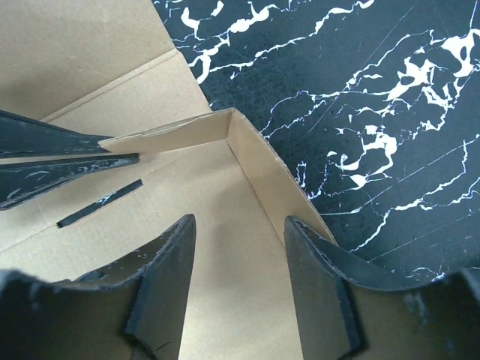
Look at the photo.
Prompt: How far would my fingertips travel in a straight line to get to the cardboard at (207, 165)?
Response: Estimated at 2.0 inches.

